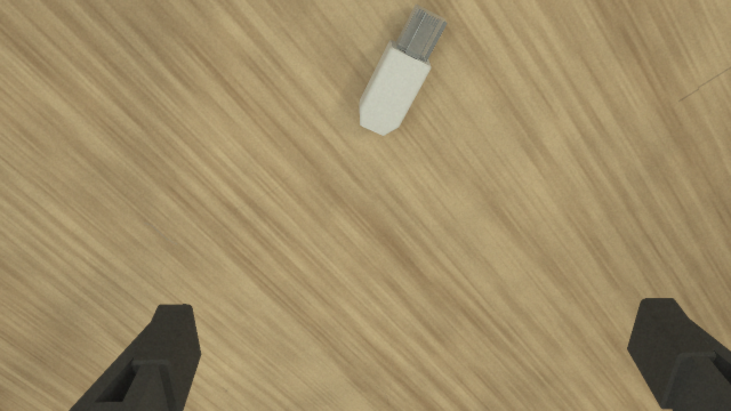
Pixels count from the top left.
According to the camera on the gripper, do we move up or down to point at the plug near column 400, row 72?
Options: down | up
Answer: up
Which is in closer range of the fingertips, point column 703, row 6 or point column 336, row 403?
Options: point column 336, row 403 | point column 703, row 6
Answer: point column 703, row 6
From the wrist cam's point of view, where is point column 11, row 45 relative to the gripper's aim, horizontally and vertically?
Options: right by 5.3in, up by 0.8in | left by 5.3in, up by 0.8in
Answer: left by 5.3in, up by 0.8in
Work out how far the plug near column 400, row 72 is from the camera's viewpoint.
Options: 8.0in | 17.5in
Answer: 8.0in
